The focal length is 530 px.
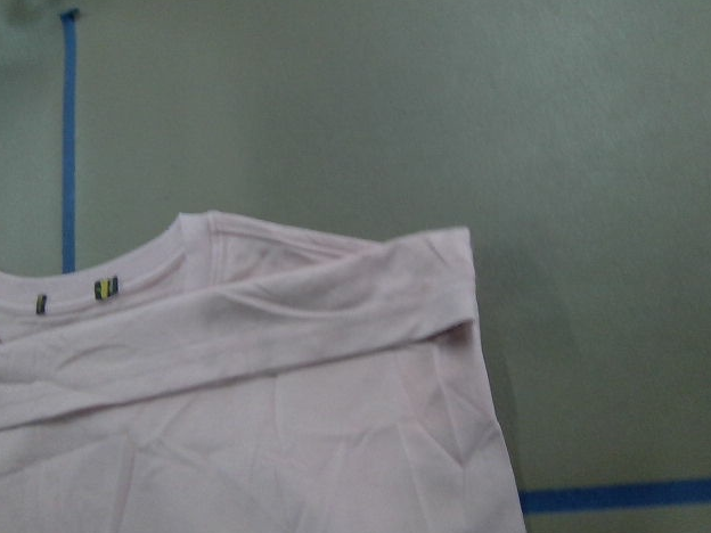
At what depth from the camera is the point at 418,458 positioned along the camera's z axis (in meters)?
0.25

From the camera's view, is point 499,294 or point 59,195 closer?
point 499,294

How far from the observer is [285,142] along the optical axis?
302mm

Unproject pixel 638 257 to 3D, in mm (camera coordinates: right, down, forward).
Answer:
(127, -4, 237)

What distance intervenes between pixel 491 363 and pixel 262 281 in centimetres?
12.8

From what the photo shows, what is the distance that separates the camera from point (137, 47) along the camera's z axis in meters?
0.35

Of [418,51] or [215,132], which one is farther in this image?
[215,132]

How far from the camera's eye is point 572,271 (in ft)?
0.80

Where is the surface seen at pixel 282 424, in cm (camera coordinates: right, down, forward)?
(-3.8, 8.1, 27.0)

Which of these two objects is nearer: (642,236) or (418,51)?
(642,236)

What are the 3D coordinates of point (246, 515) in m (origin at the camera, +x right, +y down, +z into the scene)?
(-0.055, 0.126, 0.266)

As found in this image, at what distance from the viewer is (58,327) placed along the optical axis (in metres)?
0.33

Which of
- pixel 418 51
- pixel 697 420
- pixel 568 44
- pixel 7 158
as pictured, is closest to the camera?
pixel 697 420

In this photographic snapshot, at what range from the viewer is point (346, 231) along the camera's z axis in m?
0.28

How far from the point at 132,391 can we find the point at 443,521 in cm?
18.4

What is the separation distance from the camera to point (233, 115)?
1.038ft

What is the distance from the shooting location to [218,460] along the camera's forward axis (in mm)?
277

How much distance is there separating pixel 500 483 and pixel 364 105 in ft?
0.67

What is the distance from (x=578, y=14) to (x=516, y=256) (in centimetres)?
12.9

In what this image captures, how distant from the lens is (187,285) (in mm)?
303

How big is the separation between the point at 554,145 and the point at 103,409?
28.5 cm

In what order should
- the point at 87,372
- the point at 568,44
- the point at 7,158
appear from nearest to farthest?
the point at 568,44 → the point at 87,372 → the point at 7,158

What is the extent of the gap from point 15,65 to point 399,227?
0.32 metres
